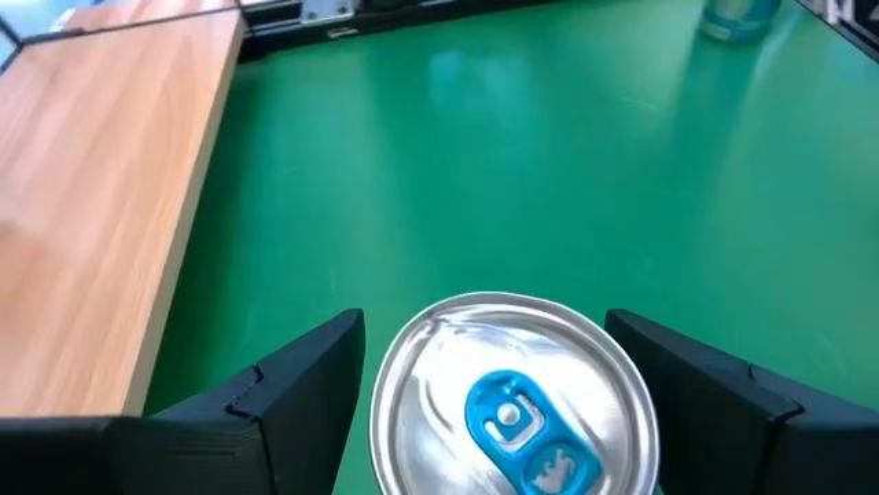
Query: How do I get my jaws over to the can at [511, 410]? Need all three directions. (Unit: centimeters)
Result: 0.3 centimeters to the right / 0.2 centimeters down / 2.7 centimeters back
